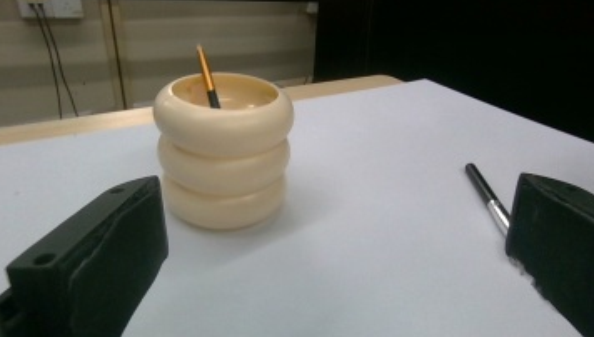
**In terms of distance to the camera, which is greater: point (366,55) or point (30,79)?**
point (366,55)

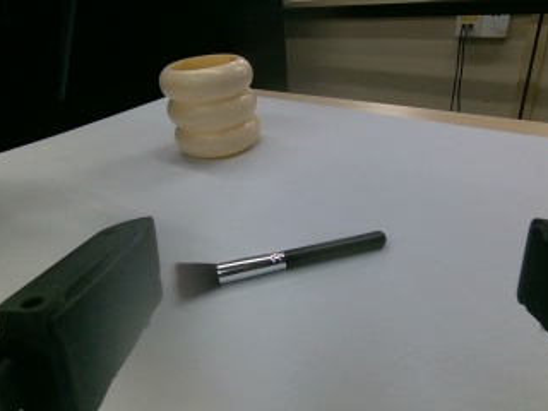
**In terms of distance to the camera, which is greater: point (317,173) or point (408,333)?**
point (317,173)

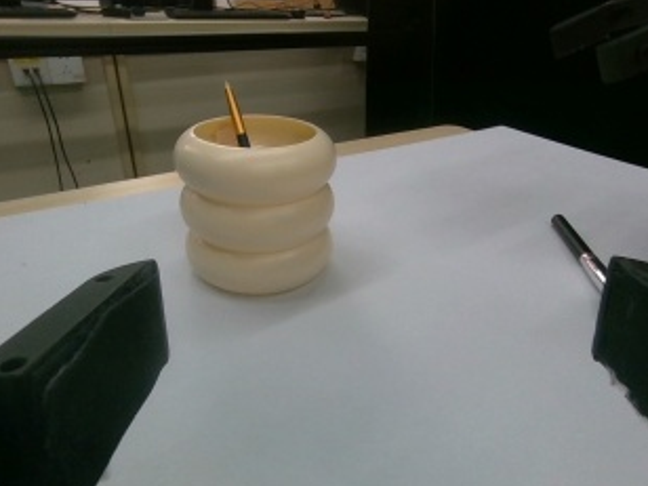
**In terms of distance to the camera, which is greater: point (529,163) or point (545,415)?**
point (529,163)

